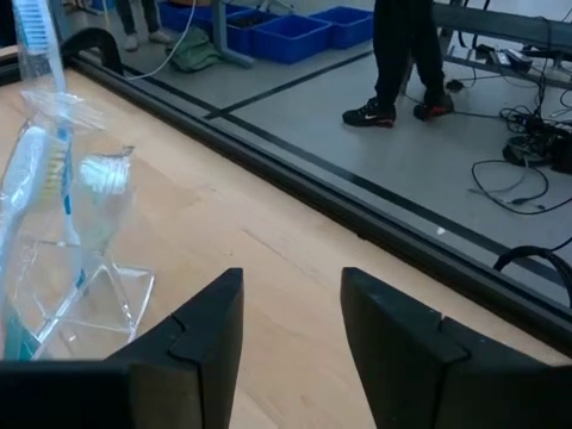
Q1. Relative to the camera, is point x=521, y=28 nearer than point x=365, y=44? Reply YES or NO.
A1. YES

Q2. Give me the range from the camera to point x=505, y=118. Tell me briefly.
A2. Along the camera's viewing axis, point x=505, y=118 is 2.3 m out.

Q3. How far do you reckon point x=505, y=118 is from point x=135, y=280? Tell me briefly.
A3. The actual distance between point x=505, y=118 and point x=135, y=280 is close to 2.6 m.

Q4. Find the distance between point x=105, y=134 and the camera. Tell me briefly.
A4. Point x=105, y=134 has a depth from the camera of 0.4 m.

Q5. in the picture how much farther away point x=137, y=75 is than point x=286, y=206
Tell me briefly.
A5. The camera's distance to point x=137, y=75 is greater than its distance to point x=286, y=206 by 2.4 m.

Q6. Under 0.2 m from the camera, point x=135, y=280? Reply YES or NO.
A6. NO

